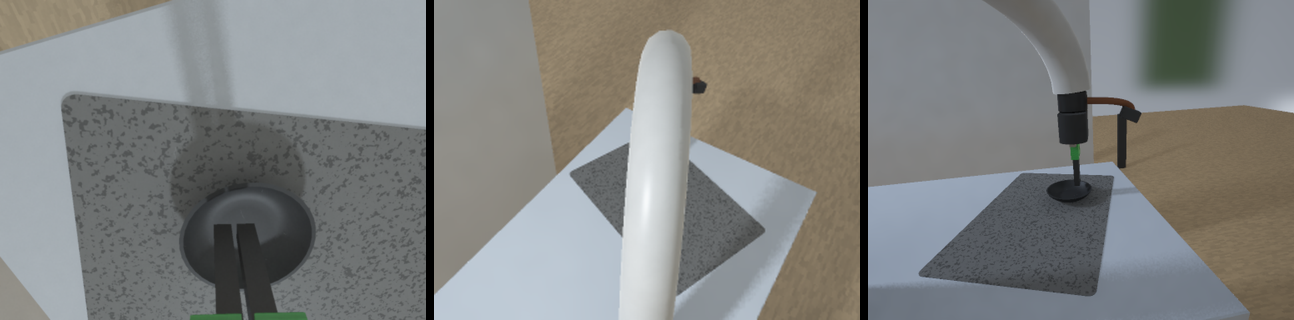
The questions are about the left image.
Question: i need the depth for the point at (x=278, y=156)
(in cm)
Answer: About 17.7 cm.

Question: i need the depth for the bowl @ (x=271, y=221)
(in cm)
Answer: About 19.4 cm.

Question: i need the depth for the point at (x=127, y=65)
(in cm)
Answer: About 15.0 cm.

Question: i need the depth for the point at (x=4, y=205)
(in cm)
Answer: About 18.4 cm.

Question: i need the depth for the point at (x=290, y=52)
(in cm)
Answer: About 15.1 cm.

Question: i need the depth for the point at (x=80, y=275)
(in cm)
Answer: About 21.4 cm.

